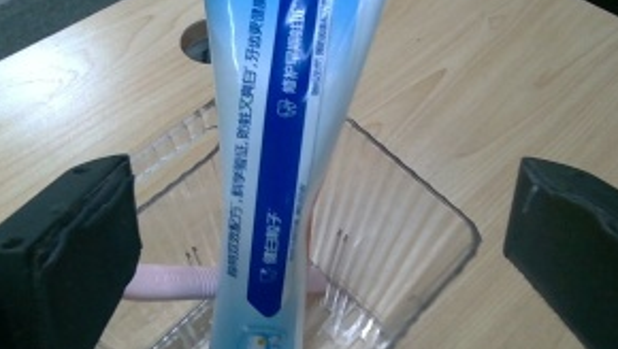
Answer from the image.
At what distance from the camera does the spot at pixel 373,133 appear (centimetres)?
Roughly 29.3 centimetres
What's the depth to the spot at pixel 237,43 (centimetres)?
Roughly 12.4 centimetres
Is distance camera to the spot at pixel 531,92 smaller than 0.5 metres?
Yes
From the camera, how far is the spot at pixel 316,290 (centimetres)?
Roughly 23.1 centimetres
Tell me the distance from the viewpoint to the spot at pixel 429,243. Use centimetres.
Roughly 15.3 centimetres
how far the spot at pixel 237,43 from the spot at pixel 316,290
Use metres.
Roughly 0.143 metres
